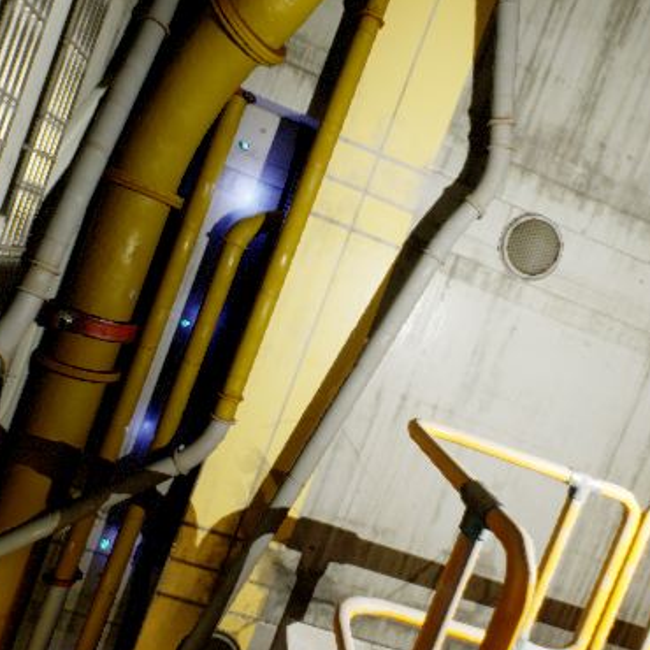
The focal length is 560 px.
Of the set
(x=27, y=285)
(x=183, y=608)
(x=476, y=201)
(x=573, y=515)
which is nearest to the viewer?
(x=573, y=515)

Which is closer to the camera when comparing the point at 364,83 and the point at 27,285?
the point at 27,285

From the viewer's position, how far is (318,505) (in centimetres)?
702

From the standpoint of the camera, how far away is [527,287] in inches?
277

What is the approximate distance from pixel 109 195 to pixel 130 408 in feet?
8.09

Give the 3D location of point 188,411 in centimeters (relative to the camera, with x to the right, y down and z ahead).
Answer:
(-173, 111, 721)

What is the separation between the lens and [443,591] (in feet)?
5.89

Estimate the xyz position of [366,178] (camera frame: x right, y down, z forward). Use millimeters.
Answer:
(500, -1745, 6706)

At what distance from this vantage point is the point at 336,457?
6.99 m

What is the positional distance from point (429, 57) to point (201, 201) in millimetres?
3184

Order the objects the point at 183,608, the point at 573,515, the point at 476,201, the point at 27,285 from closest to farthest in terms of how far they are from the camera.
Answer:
the point at 573,515, the point at 27,285, the point at 476,201, the point at 183,608

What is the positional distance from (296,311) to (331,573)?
11.0ft

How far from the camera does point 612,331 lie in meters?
7.19

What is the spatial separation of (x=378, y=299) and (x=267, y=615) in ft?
13.9

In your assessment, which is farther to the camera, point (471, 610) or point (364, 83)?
point (471, 610)

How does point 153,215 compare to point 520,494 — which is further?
point 520,494

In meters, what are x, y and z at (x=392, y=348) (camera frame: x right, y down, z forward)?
(0.84, 0.30, 6.93)

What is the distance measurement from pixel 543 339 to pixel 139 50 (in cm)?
569

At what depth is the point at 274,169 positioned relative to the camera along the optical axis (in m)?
7.03

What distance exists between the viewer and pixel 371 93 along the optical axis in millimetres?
6620

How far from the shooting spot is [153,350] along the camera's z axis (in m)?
6.74

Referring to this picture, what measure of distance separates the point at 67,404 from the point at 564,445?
6135 millimetres

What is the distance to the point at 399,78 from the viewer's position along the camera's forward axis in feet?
21.8
